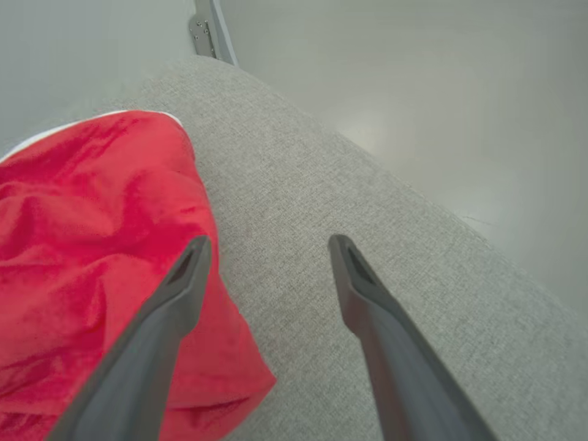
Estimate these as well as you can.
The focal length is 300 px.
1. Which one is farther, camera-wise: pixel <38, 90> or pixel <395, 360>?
Pixel <38, 90>.
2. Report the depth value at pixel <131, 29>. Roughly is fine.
42 centimetres.
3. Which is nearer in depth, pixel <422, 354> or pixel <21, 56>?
Pixel <422, 354>.
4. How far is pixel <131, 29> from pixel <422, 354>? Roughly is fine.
54 centimetres.
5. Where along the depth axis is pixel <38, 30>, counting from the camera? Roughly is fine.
34 centimetres.
